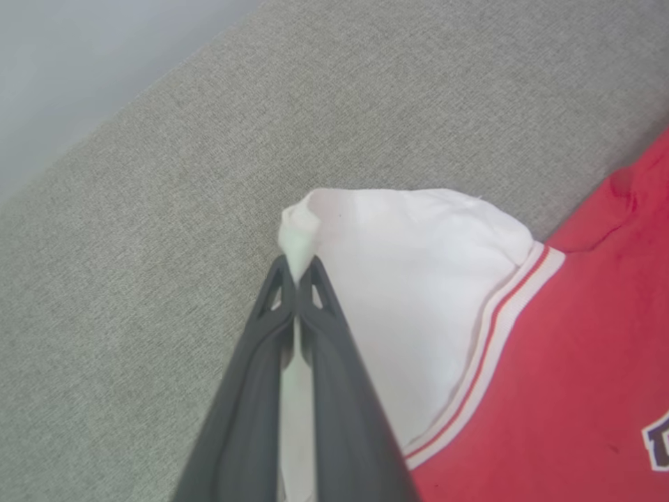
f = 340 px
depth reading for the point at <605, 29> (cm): 20.9
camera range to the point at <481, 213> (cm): 18.1
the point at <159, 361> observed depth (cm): 17.5
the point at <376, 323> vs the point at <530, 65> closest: point at <376, 323>
